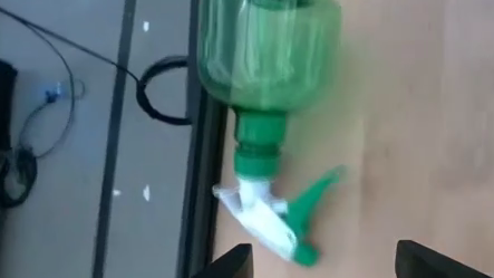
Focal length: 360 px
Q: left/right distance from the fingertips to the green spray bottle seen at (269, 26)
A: left: 21 mm
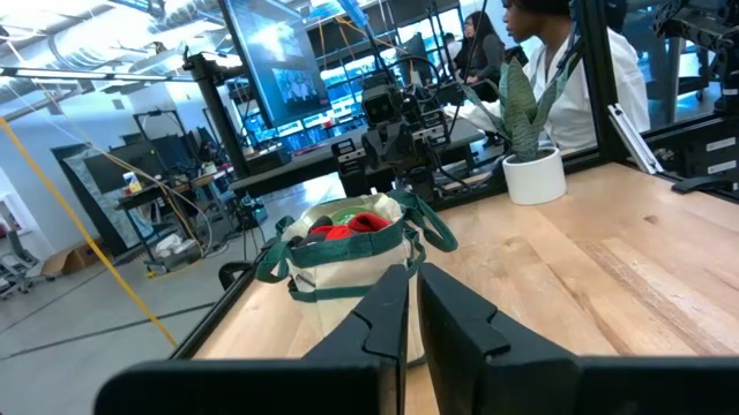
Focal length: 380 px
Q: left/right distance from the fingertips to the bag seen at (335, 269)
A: left: 42 mm
